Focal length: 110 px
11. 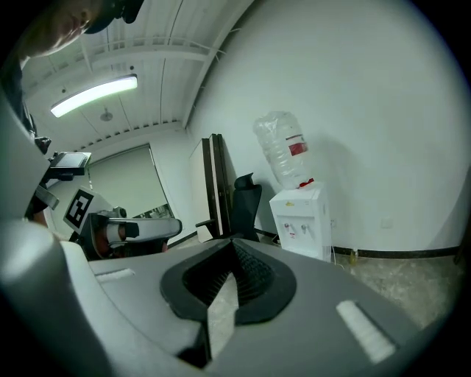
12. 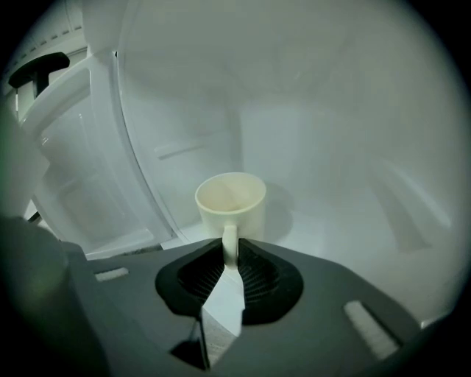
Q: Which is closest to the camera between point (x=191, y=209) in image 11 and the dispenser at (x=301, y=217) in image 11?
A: The dispenser at (x=301, y=217) in image 11 is in front.
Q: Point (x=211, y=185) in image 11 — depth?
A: About 1.49 m from the camera.
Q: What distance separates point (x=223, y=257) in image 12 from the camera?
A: About 0.10 m.
